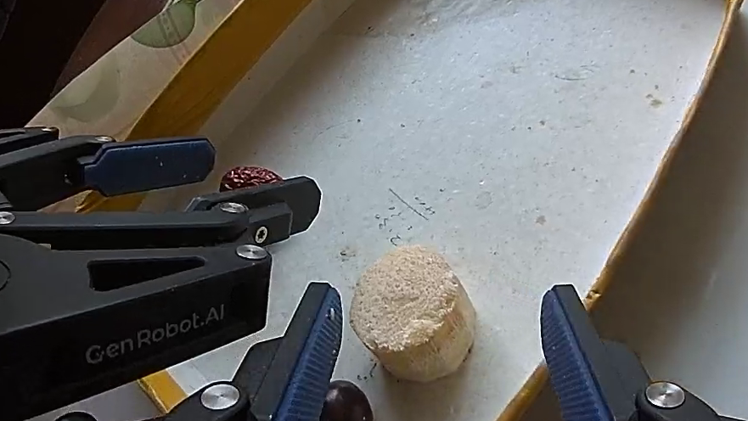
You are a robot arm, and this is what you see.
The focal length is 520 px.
The physical width of the small pale cut chunk seen at (x=412, y=314) comes out to three centimetres.
